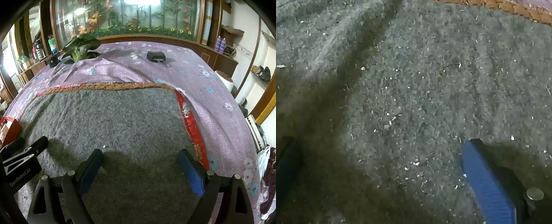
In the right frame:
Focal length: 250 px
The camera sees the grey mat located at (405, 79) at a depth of 144 millimetres.
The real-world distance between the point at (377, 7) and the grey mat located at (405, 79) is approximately 62 millimetres.
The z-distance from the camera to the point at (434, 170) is 120 millimetres.
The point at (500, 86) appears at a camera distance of 149 millimetres.
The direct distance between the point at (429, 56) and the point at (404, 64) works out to 18 millimetres.
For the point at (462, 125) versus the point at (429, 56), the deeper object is the point at (429, 56).
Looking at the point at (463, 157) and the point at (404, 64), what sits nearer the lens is the point at (463, 157).
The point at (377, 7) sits 166 millimetres from the camera.
